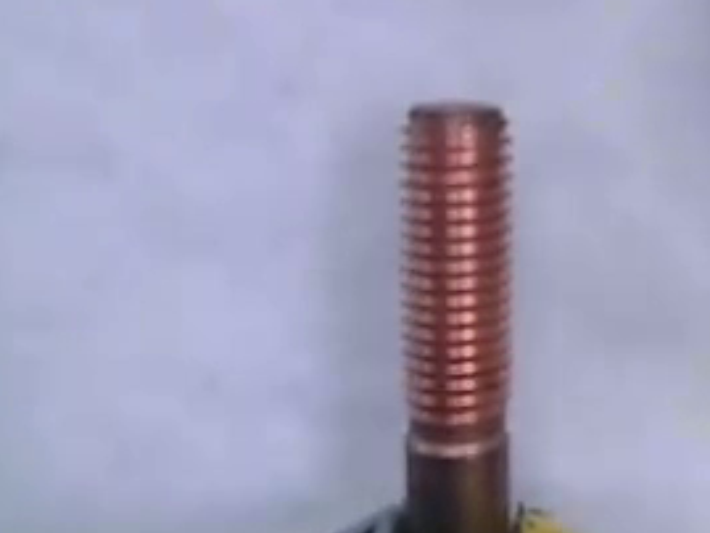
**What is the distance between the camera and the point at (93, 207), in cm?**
13.5 cm

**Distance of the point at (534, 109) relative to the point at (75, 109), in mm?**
48 mm

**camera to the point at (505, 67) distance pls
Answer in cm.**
12.1 cm

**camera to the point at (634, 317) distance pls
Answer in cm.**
12.6 cm

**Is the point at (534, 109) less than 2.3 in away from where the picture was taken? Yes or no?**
no

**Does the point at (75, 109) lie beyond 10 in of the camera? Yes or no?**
no

